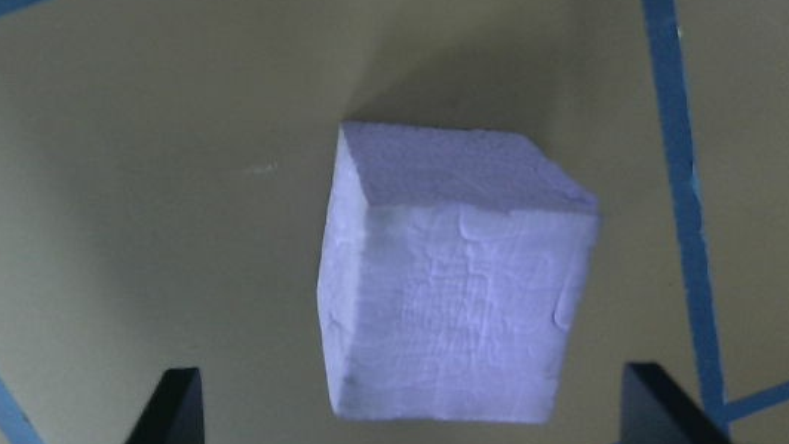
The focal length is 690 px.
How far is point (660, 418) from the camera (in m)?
0.125
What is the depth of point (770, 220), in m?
0.240
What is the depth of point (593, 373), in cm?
25.5
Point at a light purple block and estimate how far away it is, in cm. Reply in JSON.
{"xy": [454, 281], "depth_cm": 16.1}
